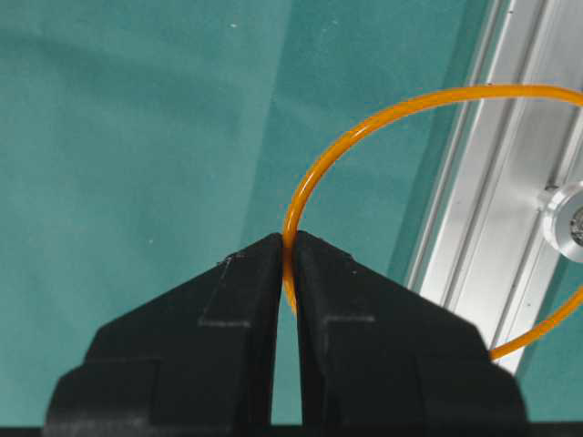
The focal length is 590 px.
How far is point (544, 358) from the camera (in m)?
0.34
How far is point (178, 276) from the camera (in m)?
0.31
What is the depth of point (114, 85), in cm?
28.2
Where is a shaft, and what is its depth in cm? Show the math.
Position in the image: (567, 223)
Edges: (560, 188), (560, 253)
Size in pixels = 253 - 188 = 65 px
Actual size: about 2.7 cm
Distance = focal length * actual size / size in pixels = 590 * 2.7 / 65 = 24.5 cm
